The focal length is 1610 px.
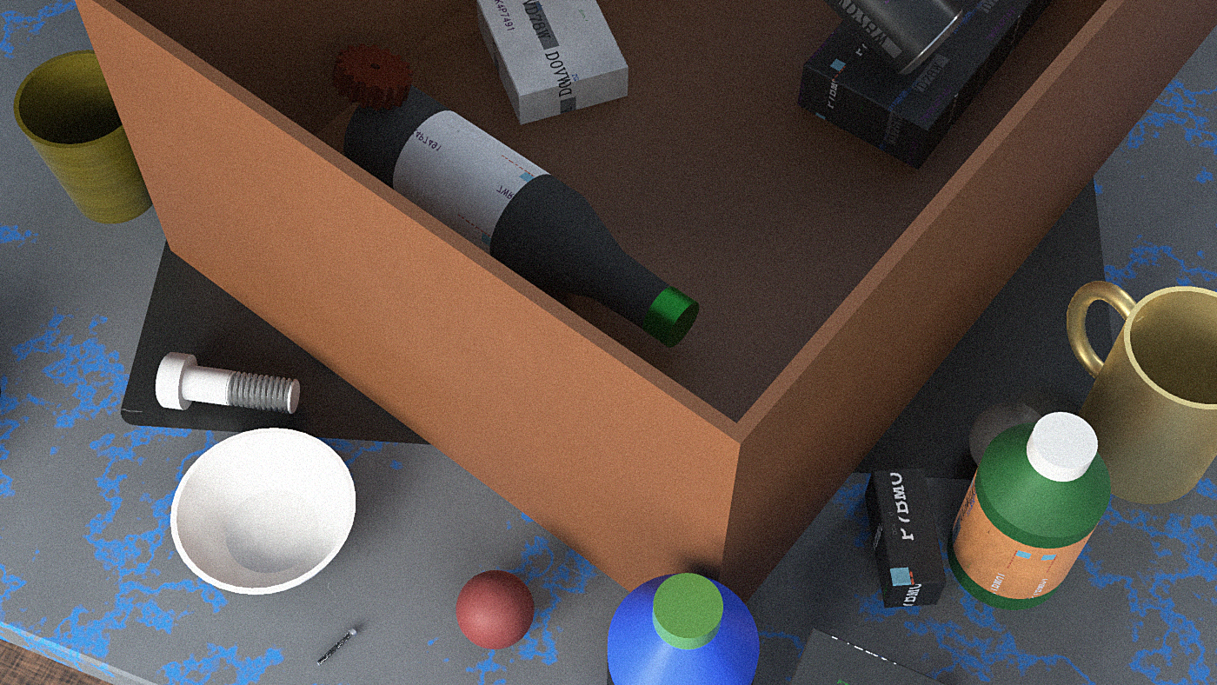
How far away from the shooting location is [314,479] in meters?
0.864

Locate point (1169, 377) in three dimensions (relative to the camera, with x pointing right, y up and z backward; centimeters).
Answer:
(31.0, -1.9, -88.7)

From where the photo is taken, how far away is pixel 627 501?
2.486ft

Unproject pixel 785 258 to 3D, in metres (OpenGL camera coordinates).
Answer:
(0.105, 0.050, -0.953)

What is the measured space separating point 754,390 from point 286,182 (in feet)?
0.962

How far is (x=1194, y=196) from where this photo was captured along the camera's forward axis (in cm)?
98.4

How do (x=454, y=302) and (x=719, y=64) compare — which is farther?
(x=719, y=64)

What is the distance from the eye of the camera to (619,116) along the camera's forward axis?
1.011 m

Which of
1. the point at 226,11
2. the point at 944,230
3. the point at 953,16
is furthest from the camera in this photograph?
the point at 953,16

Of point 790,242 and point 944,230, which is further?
point 790,242

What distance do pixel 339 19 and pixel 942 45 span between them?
1.210 ft

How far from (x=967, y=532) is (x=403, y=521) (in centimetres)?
29.6

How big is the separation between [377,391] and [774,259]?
0.247 metres

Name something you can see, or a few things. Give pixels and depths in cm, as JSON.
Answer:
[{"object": "cup", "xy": [81, 116], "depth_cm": 95.9}, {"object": "box", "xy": [904, 538], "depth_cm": 82.7}]

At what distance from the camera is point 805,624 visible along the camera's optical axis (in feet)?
2.734

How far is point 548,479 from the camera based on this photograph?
2.647ft

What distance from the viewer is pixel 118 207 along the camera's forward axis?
0.953 meters

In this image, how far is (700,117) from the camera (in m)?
1.011
